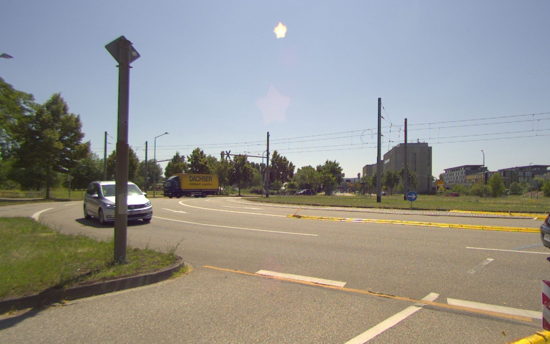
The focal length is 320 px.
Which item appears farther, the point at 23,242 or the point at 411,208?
the point at 411,208

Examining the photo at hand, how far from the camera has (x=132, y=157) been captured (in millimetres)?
59087

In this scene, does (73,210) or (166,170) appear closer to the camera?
(73,210)

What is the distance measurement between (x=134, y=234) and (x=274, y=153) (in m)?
66.0

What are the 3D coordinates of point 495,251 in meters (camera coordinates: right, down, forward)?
(4.85, 1.69, 6.74)

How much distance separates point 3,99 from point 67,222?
29.5 metres

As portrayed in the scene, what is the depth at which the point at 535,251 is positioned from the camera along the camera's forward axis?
5593 mm

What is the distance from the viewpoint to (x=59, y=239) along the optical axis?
7.19 m

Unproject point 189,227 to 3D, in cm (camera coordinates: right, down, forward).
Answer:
(-289, 180, 1075)

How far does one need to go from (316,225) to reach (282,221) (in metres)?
1.58

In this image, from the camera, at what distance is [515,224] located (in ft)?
19.3

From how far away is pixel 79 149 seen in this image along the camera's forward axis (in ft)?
119

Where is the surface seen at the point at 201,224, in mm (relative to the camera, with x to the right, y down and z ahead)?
(-2660, 1834, 11511)

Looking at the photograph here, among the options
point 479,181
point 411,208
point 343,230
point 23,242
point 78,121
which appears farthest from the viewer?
point 479,181

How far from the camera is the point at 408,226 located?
409 inches

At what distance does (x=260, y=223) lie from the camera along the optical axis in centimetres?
1137

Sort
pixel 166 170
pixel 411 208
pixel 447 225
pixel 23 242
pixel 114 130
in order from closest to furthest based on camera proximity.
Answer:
pixel 114 130 → pixel 23 242 → pixel 447 225 → pixel 411 208 → pixel 166 170

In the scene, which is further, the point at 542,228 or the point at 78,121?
the point at 78,121

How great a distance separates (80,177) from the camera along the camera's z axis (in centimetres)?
7627

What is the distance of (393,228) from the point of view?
10.2 meters

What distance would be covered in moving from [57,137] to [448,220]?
128ft

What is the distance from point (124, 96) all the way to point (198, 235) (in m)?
4.56

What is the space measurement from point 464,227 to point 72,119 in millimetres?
39604
